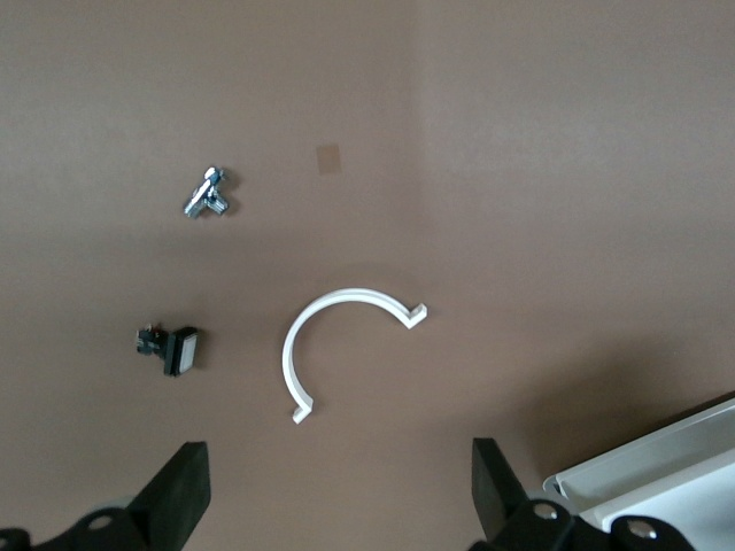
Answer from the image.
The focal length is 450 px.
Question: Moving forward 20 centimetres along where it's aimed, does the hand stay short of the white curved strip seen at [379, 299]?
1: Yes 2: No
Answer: 1

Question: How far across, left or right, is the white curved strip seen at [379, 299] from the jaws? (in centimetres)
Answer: 1.9 centimetres to the right

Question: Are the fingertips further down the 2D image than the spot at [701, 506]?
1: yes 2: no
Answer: 2

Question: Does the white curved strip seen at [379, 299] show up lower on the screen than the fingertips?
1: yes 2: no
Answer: 2

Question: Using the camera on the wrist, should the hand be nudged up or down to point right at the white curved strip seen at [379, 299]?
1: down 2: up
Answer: 2

